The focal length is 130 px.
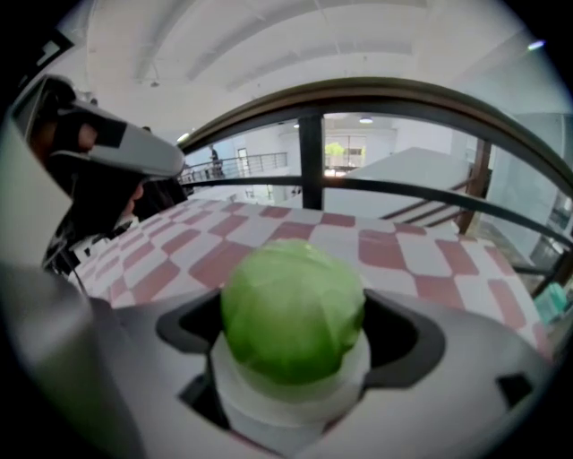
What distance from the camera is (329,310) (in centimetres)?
10.8

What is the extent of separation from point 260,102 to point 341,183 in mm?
280

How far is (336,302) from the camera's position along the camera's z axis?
0.11m

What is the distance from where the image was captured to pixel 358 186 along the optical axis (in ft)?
0.94

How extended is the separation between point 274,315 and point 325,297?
1.87 inches

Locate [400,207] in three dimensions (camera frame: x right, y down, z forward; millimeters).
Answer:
(1256, -215, 1265)

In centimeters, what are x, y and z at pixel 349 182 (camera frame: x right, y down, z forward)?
(13.9, -10.3, 29.0)

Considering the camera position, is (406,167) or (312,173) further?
(406,167)

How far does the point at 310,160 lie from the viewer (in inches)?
10.57

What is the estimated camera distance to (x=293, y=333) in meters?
0.10

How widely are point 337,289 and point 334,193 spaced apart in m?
1.64

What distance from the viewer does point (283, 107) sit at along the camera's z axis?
0.782 ft

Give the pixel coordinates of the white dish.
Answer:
(287, 408)

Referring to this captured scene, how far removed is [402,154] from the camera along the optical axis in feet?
3.49

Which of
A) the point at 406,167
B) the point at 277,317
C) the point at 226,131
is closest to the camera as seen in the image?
the point at 277,317

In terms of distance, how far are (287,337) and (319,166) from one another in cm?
29.0

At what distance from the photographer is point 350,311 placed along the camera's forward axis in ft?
0.36

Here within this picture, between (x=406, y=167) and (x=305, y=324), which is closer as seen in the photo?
(x=305, y=324)
